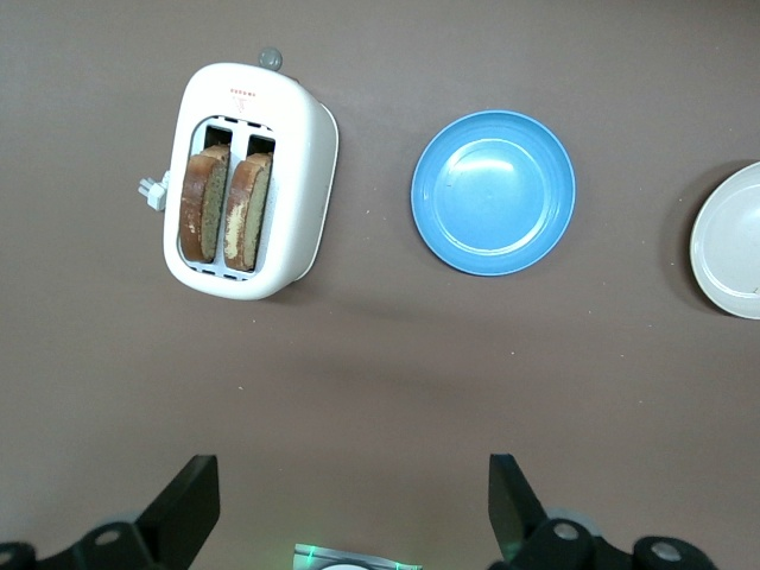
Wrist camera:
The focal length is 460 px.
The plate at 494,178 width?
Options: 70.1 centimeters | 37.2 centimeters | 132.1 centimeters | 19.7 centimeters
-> 19.7 centimeters
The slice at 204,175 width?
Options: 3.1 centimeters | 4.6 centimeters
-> 3.1 centimeters
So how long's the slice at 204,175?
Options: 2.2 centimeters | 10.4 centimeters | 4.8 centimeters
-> 10.4 centimeters
